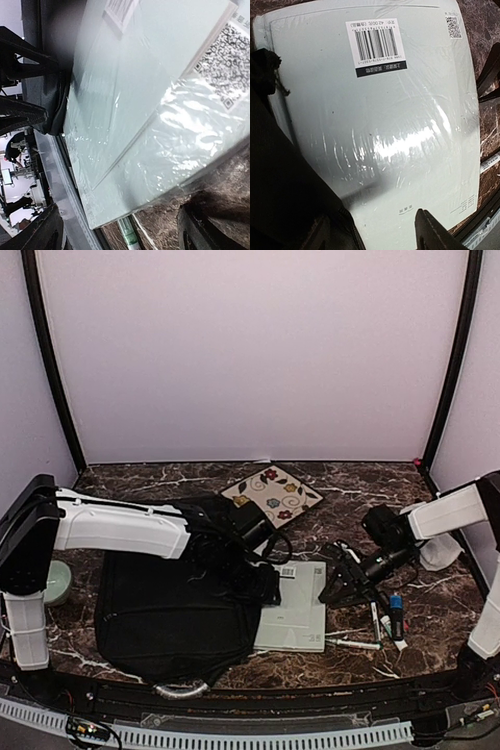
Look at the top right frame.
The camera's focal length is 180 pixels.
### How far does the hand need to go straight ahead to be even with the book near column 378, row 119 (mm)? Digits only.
33

